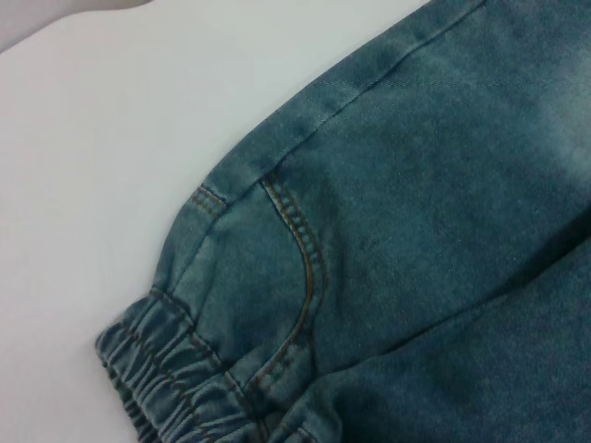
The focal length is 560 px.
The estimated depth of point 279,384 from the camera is 26.6 cm.
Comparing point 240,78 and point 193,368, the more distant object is point 240,78.
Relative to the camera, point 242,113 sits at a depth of 31.6 cm.
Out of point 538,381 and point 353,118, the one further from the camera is point 353,118.
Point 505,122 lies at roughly 29.4 cm from the camera.
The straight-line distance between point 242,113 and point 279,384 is 14.8 cm.
